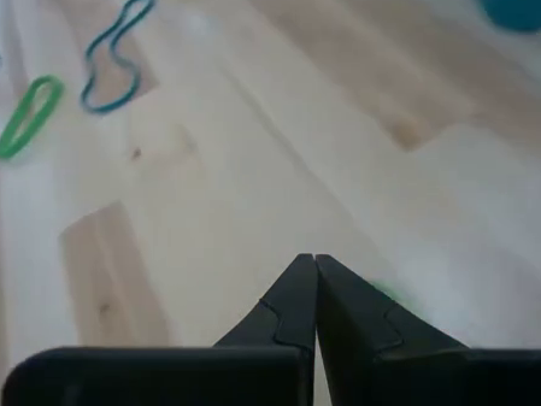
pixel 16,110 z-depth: 0.293 m
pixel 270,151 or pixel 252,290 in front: pixel 252,290
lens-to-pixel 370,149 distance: 0.198 m
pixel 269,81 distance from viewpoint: 0.243 m
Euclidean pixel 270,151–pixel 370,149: 0.053 m
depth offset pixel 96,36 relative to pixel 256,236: 0.135 m
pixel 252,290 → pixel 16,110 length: 0.243 m
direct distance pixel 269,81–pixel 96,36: 0.174 m
